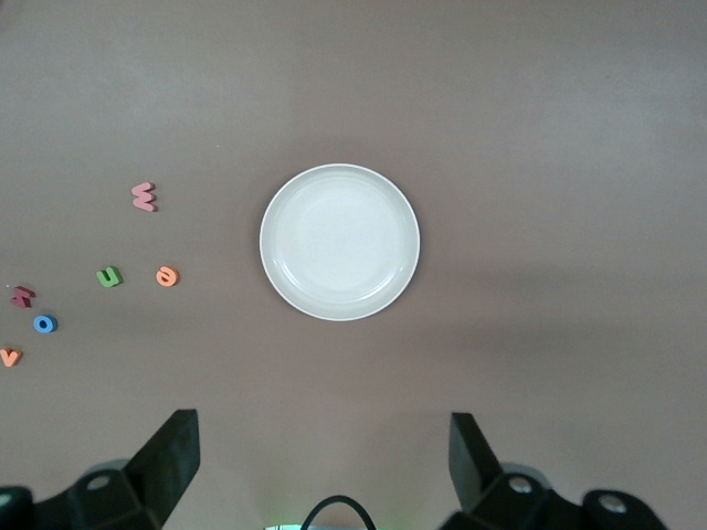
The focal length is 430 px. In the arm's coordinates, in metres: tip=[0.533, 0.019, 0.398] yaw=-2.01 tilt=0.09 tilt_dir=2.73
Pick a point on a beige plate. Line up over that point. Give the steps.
Beige plate: at (340, 242)
Going straight down, the gripper lands at: (343, 248)
Error right in the picture: about -0.004 m
Error up in the picture: about 0.009 m
Picture right, in the arm's axes = (cos(yaw), sin(yaw)) = (cos(-2.01), sin(-2.01)) = (-0.425, -0.905)
Picture up, in the arm's axes = (-sin(yaw), cos(yaw)) = (0.905, -0.425)
Move = error right * picture right + error up * picture up = -0.004 * (-0.425, -0.905) + 0.009 * (0.905, -0.425) = (0.010, 0.000) m
New position = tip + move = (0.533, 0.019) + (0.010, 0.000) = (0.543, 0.019) m
Distance to move = sqrt(0.010^2 + 0.000^2) = 0.010 m
Lined up before the move (within 0.02 m)? 0.010 < 0.02, so yes
